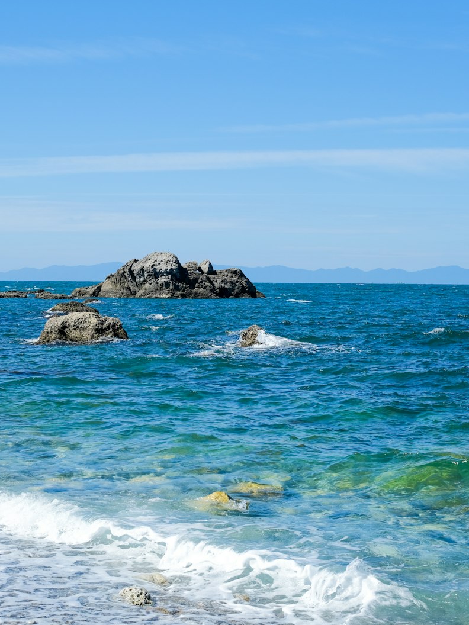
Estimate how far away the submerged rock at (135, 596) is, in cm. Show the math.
Opposite edges: (118, 594), (152, 600)
True size: about 37.1 cm
Size in pixels = sqrt((152 - 118)^2 + (600 - 594)^2) = 35 px
Focal length: about 690 px
Distance = focal length * true size / size in pixels = 690 * 37.1 / 35 = 731.4 cm
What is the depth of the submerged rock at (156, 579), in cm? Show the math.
Opposite edges: (142, 574), (169, 581)
True size: about 32.6 cm
Size in pixels = sqrt((169 - 142)^2 + (581 - 574)^2) = 28 px
Distance = focal length * true size / size in pixels = 690 * 32.6 / 28 = 803.4 cm
